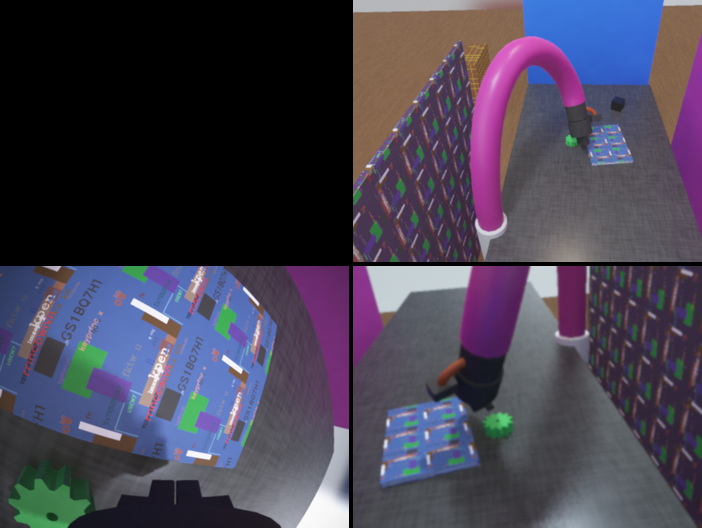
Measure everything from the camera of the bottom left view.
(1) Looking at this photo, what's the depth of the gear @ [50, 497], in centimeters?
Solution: 5.7
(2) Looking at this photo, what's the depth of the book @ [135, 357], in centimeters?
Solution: 8.0
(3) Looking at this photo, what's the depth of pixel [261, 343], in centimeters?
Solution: 12.6
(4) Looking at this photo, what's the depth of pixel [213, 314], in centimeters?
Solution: 9.9
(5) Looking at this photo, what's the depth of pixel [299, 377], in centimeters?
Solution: 19.4
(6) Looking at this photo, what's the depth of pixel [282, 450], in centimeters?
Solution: 19.6
